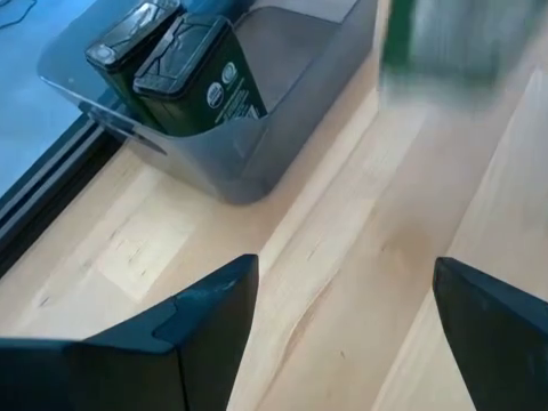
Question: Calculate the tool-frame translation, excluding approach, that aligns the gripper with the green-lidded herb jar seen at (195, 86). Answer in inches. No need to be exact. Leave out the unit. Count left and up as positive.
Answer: [3, 2]

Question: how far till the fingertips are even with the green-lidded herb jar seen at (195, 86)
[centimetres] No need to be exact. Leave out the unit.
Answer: 10

